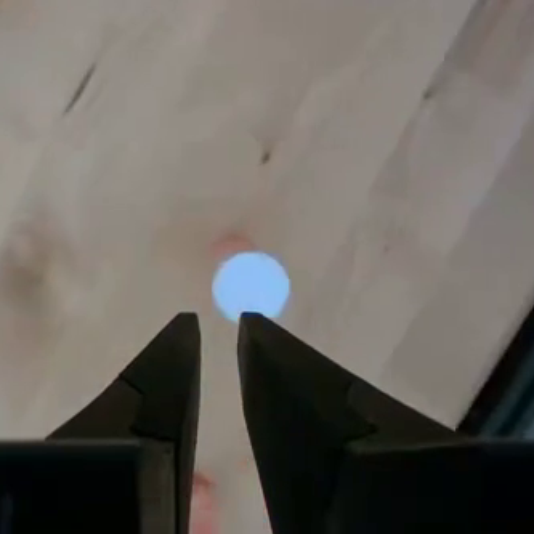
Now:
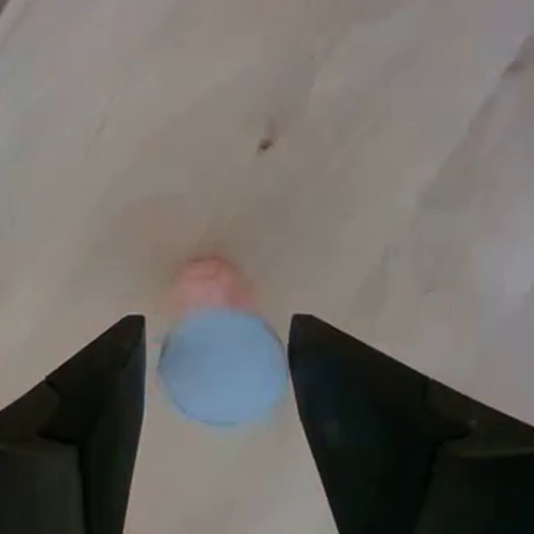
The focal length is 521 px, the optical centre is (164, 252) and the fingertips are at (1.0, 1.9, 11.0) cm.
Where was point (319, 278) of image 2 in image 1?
[306, 249]
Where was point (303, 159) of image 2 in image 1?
[290, 168]
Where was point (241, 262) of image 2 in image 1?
[254, 240]
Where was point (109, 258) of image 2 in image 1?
[163, 247]
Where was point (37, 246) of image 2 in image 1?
[115, 241]
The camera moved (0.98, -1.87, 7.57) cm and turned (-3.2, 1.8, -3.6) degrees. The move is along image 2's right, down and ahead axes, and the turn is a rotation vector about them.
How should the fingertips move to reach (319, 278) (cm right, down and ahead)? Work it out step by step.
Match in image 1: (306, 249)
Lens distortion: small
Corrected for the turn = (306, 249) rotated by (3.2, -1.8, 3.6) degrees = (290, 228)
Shift in y = 228 − 278 = -50 px
Pixels from centre = 228 − 252 = -24 px
Depth = (focal length × move down − pixels from centre × move ahead) ÷ shift = (521 × (-1.87) − (-24) × 7.57) ÷ (-50) = (-974.27 − (-181.68)) ÷ (-50) = -792.59 ÷ (-50) = 15.9 cm
Right of the camera = (x − centre x) × depth ÷ focal length = (319 − 164) × 15.9 ÷ 521 = 4.7 cm
Down from the camera = (y − centre y) × depth ÷ focal length = (278 − 252) × 15.9 ÷ 521 = 0.8 cm
Offset = (right, down, depth) − fingertips = (4.7, 0.8, 15.9) − (1.0, 1.9, 11.0) = (3.7, -1.1, 4.9) cm
Would closing now pinch that exact spot? no
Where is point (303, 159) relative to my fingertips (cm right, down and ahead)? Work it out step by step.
Match in image 1: (290, 168)
Lens distortion: small
Corrected for the turn = (290, 168) rotated by (3.2, -1.8, 3.6) degrees = (280, 146)
Shift in x = 280 − 303 = -23 px
Pixels from centre = 280 − 164 = 116 px
Depth = (focal length × move right − pixels from centre × move ahead) ÷ shift = (521 × 0.98 − 116 × 7.57) ÷ (-23) = (510.58 − 878.12) ÷ (-23) = -367.54 ÷ (-23) = 16.0 cm
Right of the camera = (x − centre x) × depth ÷ focal length = (303 − 164) × 16.0 ÷ 521 = 4.3 cm
Down from the camera = (y − centre y) × depth ÷ focal length = (159 − 252) × 16.0 ÷ 521 = -2.9 cm
Offset = (right, down, depth) − fingertips = (4.3, -2.9, 16.0) − (1.0, 1.9, 11.0) = (3.3, -4.8, 5.0) cm
Would closing now pinch that exact spot? no
